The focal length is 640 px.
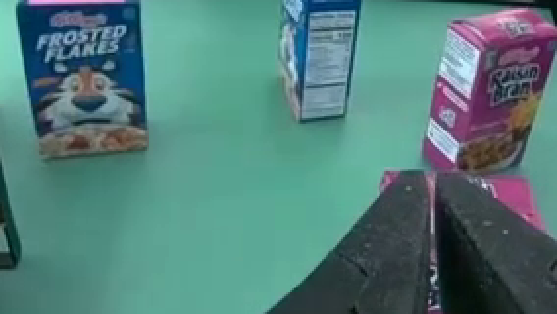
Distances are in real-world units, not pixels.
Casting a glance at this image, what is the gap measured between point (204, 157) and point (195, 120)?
0.045 meters

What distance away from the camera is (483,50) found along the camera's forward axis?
1.318ft

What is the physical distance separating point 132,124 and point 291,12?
145mm

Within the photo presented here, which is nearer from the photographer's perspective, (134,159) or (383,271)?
(383,271)

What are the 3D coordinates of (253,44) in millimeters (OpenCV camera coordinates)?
(-22, -108, 608)

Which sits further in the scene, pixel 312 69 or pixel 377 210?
pixel 312 69

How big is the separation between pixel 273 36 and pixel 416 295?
570 millimetres

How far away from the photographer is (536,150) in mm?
513

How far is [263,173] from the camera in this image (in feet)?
1.553

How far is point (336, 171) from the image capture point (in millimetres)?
479

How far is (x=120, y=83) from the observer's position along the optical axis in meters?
0.445

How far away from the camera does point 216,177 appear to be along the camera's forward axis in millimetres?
467

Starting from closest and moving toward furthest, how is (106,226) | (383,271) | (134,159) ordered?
(383,271) → (106,226) → (134,159)

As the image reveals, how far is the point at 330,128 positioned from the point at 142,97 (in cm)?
15.0

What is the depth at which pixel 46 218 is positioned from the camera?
432 millimetres

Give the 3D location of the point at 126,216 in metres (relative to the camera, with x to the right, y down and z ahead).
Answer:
(-0.096, 0.037, 0.436)

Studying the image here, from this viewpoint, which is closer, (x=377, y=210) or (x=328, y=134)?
(x=377, y=210)

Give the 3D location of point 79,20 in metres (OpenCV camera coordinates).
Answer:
(-0.123, -0.086, 0.411)

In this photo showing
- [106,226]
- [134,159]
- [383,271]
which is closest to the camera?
[383,271]

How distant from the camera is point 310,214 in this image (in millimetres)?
444

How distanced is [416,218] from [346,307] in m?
0.024

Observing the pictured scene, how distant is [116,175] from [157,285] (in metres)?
0.102

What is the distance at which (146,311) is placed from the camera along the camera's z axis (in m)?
0.381
